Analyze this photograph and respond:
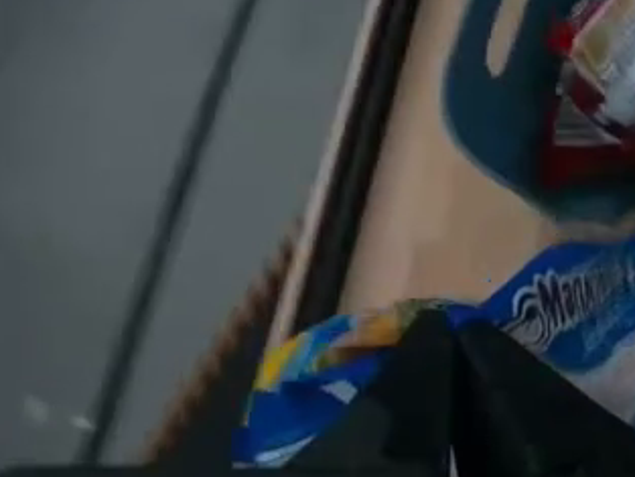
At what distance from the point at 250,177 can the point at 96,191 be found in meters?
0.49

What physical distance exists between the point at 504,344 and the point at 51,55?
232.4cm

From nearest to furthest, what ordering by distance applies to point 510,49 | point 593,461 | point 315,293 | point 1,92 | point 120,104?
1. point 593,461
2. point 510,49
3. point 315,293
4. point 120,104
5. point 1,92

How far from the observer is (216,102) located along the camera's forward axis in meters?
1.74

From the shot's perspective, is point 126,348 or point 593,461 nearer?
point 593,461

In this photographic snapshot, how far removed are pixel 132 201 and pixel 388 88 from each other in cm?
143.0

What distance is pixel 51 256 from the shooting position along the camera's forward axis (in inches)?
71.60

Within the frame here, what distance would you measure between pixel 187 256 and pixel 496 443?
1.56 m

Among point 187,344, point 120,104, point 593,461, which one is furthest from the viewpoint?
point 120,104

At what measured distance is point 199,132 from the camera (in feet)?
5.66

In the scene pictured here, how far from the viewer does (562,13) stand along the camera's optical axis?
0.30 metres

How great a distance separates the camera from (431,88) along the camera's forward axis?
1.334 feet

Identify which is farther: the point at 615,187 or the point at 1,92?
the point at 1,92

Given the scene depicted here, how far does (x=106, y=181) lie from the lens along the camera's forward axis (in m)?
1.83

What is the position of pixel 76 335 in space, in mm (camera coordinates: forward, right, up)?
(1673, -578, -236)

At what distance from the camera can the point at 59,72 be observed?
83.30 inches

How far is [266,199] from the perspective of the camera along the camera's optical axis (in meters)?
1.54

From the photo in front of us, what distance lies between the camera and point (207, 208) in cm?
161.9

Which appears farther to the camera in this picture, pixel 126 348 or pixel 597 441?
pixel 126 348

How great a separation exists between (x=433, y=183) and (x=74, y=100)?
6.101 ft

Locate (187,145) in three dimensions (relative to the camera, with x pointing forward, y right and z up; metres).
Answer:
(1.732, -0.326, 0.239)

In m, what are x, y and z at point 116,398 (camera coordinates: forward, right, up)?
(1.543, -0.445, -0.360)

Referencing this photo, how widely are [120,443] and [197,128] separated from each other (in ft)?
2.55
